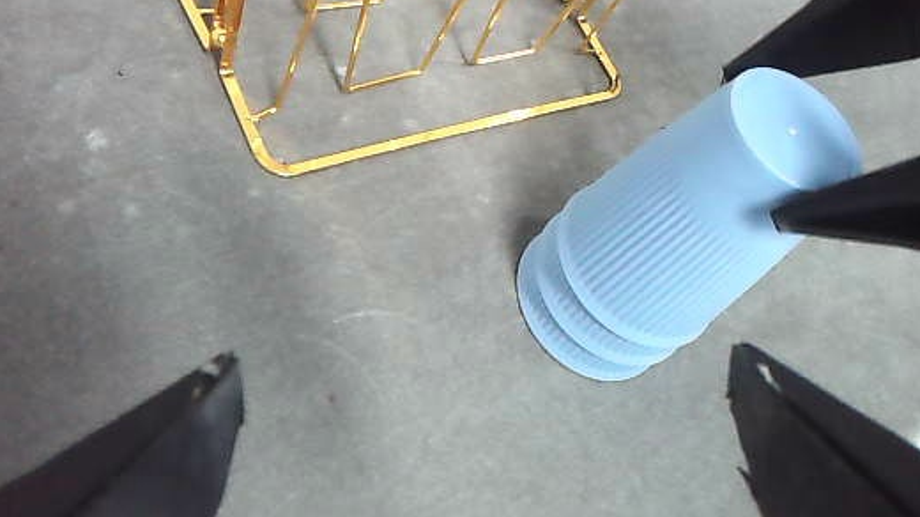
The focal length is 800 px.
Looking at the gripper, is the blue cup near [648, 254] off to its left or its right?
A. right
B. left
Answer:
A.
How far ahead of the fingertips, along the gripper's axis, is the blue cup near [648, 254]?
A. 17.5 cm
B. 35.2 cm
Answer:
A.
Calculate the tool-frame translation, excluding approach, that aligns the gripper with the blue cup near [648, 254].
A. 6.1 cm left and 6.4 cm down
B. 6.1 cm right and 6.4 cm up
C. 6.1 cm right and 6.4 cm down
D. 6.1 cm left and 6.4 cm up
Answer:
C.
